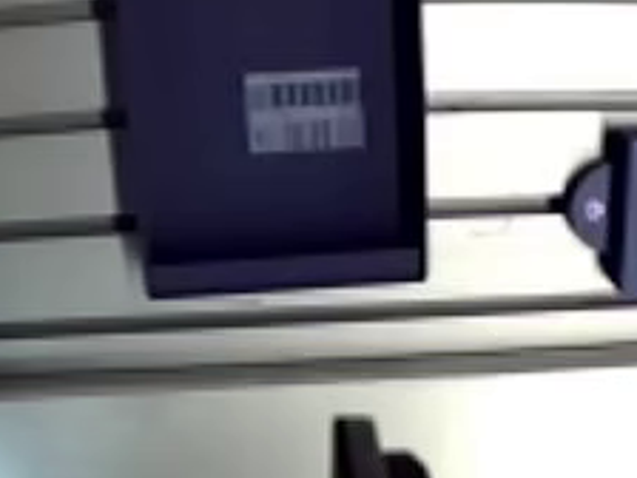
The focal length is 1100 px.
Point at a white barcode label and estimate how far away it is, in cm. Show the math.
Position in the image: (300, 103)
Opposite edges: (245, 114), (362, 109)
Span in the image = sqrt((362 - 245)**2 + (114 - 109)**2) = 117 px
True span ~ 5.1 cm
Depth = focal length * true span / span in the image = 1100 * 5.1 / 117 = 47.9 cm
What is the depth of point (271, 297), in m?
0.52
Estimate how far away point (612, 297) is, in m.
0.52
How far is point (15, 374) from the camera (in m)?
0.53
